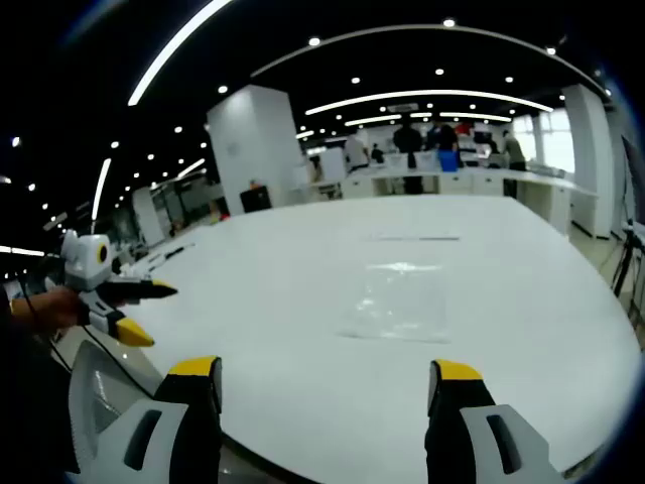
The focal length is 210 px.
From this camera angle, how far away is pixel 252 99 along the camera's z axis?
6.898 feet

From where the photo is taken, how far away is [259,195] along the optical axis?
8.177 feet

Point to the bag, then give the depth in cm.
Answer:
(398, 299), 35.0 cm

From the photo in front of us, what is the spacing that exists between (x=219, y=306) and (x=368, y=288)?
0.327m

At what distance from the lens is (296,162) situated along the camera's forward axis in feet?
9.974

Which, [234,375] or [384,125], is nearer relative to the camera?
[234,375]

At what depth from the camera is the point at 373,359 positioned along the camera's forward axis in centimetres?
25.2

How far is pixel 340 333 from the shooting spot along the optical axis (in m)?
0.309

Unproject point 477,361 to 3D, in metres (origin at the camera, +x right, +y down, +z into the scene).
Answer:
(0.197, 0.132, 0.195)

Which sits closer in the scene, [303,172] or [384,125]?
[303,172]

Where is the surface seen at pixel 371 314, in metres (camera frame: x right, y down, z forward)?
(0.080, 0.092, 0.335)

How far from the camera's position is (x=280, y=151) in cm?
271.8

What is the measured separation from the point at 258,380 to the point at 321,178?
269.1 cm

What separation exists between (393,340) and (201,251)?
2.982 ft

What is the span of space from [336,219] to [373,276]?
0.501m

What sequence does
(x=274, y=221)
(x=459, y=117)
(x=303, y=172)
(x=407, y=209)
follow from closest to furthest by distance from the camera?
(x=407, y=209) < (x=274, y=221) < (x=303, y=172) < (x=459, y=117)

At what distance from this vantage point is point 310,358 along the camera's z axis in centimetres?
27.4

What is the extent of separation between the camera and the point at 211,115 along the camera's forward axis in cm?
228.2
